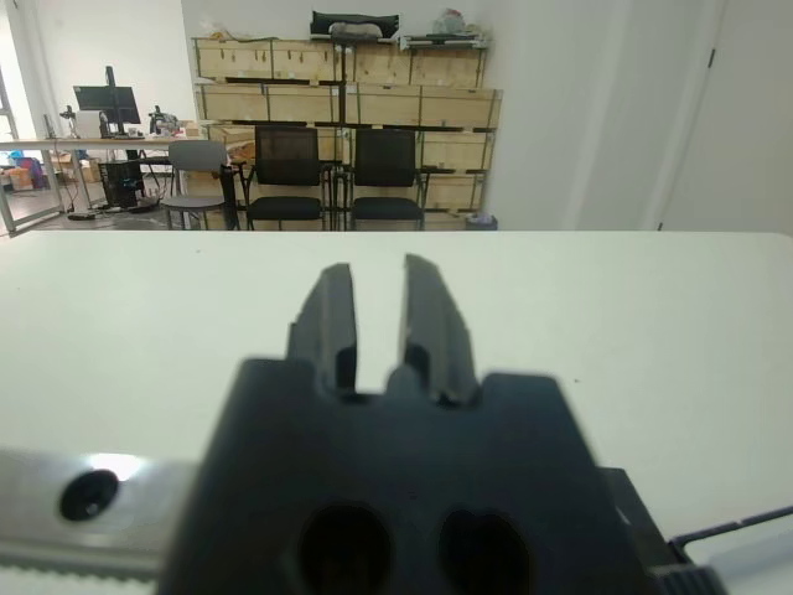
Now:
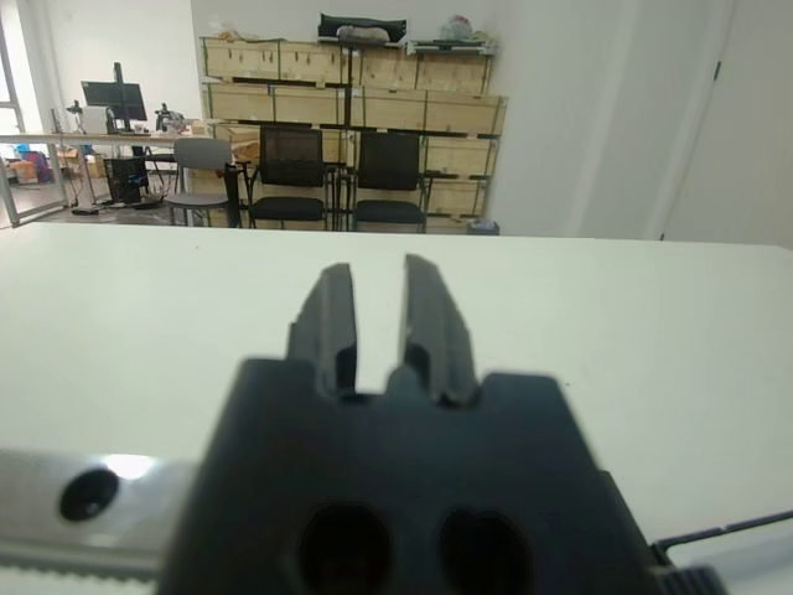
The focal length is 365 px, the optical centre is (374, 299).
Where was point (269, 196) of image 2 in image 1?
[266, 196]
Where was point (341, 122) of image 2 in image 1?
[336, 119]
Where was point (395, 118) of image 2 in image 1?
[390, 114]
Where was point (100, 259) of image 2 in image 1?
[100, 266]
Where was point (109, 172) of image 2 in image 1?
[104, 177]
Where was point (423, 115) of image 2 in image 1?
[418, 111]
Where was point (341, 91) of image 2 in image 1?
[335, 88]
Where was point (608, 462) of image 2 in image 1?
[620, 458]
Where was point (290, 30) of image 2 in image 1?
[281, 29]
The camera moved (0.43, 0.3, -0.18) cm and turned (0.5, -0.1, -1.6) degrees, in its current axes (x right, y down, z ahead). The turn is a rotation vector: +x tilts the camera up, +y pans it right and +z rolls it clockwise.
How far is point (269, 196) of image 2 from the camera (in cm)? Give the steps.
Match in image 1: (266, 196)
Lens distortion: small
Without the rotation = (266, 196) rotated by (-0.5, 0.1, 1.6) degrees = (270, 197)
Parallax in x = 270 - 269 = 1 px, too small to triangulate
Depth ≈ 259.4 cm
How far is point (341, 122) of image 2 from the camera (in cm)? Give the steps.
Match in image 1: (336, 119)
Lens distortion: small
Without the rotation = (336, 119) rotated by (-0.5, 0.1, 1.6) degrees = (342, 122)
Parallax in x = 342 - 341 = 1 px, too small to triangulate
Depth ≈ 283.2 cm
